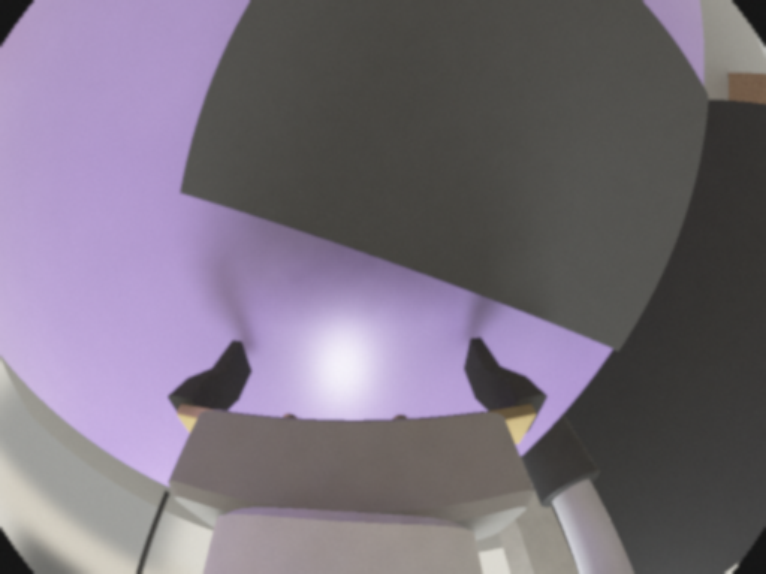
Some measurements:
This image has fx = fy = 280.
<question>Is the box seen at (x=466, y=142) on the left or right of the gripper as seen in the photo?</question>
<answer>right</answer>
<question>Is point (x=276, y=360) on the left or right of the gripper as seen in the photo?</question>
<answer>left</answer>
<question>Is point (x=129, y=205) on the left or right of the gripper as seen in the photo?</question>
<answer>left</answer>
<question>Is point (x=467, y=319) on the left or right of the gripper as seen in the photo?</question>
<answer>right</answer>
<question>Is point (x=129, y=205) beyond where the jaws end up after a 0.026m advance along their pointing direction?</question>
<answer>no</answer>
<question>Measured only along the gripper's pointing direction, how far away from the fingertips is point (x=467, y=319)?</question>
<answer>1.2cm</answer>
